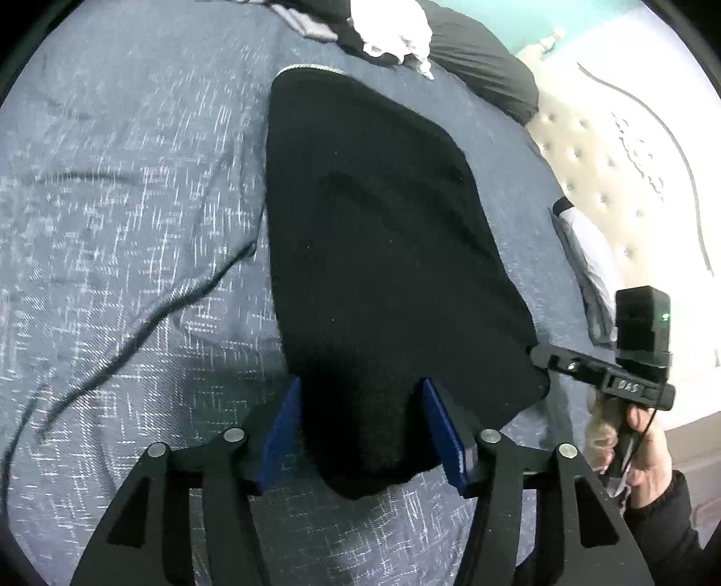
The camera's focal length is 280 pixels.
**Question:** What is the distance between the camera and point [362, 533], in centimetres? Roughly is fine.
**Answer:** 12 centimetres.

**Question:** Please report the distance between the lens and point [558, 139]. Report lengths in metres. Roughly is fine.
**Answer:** 0.71 metres.

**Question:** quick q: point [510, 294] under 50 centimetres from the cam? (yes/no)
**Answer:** Yes.

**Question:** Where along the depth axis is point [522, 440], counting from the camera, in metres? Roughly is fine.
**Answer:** 0.23 metres.

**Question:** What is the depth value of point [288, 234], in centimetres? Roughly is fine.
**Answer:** 16 centimetres.

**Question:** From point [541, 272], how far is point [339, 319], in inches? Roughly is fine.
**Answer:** 16 inches.

